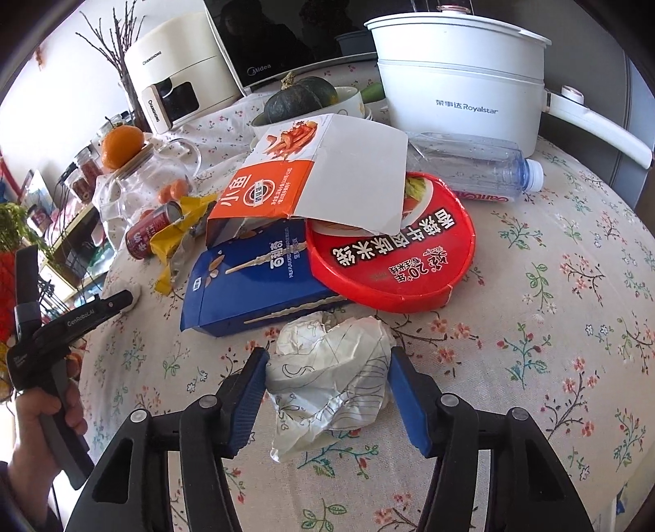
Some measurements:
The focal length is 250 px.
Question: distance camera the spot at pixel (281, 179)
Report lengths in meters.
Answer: 0.158

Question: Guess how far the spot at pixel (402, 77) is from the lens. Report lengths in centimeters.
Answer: 19.3

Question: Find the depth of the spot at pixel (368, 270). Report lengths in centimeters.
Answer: 14.4

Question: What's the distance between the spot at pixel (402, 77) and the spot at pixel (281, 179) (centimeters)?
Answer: 19.3

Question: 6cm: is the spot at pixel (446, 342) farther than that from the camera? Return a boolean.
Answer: True

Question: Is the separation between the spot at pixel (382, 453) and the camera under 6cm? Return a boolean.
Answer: False

